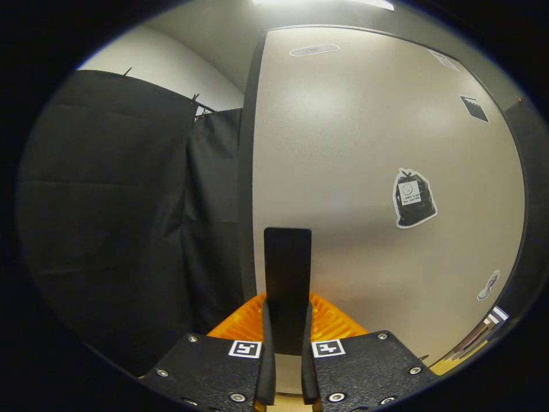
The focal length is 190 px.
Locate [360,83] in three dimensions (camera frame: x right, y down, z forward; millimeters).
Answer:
(84, -143, 130)

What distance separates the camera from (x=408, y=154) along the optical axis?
12.1 cm

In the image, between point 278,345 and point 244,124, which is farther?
point 244,124

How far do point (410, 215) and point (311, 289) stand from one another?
11.3 centimetres

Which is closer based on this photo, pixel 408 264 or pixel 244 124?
pixel 408 264

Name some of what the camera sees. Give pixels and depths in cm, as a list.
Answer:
- cabinet door [377,171]: 13.0 cm
- handle [287,275]: 11.7 cm

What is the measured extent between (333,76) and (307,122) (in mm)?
75

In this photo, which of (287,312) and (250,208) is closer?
(287,312)

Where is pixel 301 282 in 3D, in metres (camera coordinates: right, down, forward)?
(0.018, 0.060, 0.114)

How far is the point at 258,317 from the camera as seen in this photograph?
99 mm

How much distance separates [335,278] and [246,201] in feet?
0.366

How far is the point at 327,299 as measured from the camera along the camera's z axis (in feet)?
0.462

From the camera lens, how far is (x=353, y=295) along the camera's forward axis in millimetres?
135

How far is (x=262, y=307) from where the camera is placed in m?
0.113

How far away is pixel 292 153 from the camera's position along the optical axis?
0.494ft

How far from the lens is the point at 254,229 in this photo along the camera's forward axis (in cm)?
15.8

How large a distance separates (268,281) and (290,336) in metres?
0.063

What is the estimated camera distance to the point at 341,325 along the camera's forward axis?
0.082 m
